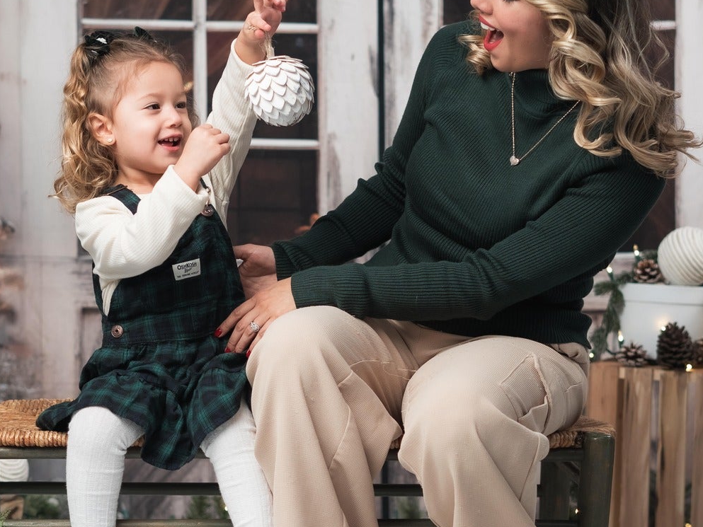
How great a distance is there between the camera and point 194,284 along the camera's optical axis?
1992 millimetres

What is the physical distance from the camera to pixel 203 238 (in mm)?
2011

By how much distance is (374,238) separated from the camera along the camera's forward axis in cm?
226

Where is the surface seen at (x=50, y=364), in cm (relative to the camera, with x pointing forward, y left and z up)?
(310, 77, -26)

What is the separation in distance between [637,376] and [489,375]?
105 cm

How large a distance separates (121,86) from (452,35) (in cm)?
61

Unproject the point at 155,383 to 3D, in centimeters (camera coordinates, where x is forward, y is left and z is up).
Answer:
(190, 31, -19)

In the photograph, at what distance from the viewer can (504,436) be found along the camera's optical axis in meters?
1.73

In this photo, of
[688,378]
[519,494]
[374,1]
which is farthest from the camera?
[374,1]

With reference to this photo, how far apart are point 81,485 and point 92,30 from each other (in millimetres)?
1589

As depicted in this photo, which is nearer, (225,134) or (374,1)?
(225,134)

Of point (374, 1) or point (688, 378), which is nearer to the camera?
point (688, 378)

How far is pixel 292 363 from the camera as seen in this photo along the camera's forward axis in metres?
1.74

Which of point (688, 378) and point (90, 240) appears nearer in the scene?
point (90, 240)

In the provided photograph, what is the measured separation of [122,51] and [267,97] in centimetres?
29

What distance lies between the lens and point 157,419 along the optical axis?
1.86 meters

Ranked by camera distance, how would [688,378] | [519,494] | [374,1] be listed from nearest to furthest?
[519,494] < [688,378] < [374,1]

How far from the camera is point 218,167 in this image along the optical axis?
2.13m

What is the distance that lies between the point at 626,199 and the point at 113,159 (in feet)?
2.80

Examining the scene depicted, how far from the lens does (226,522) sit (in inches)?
73.8

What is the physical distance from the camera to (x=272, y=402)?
1.74 meters

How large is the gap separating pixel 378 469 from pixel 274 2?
0.78 metres

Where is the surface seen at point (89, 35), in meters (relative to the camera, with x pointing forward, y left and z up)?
(2.08, 0.45, 0.39)
